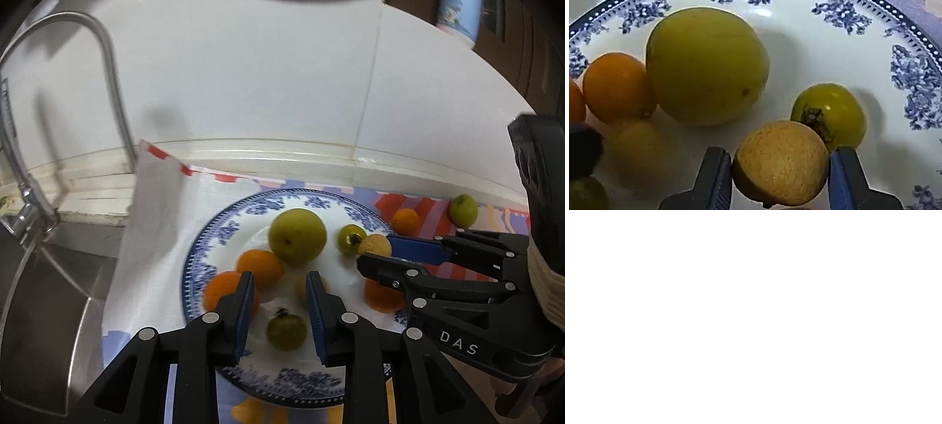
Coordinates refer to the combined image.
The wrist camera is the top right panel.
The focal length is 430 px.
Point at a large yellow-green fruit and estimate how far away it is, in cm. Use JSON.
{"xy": [708, 65], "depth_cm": 15.7}
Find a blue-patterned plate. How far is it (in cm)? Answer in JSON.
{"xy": [934, 94], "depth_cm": 17.0}
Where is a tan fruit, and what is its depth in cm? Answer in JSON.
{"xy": [780, 163], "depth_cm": 11.3}
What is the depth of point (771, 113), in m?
0.184
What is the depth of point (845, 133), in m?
0.152
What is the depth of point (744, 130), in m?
0.179
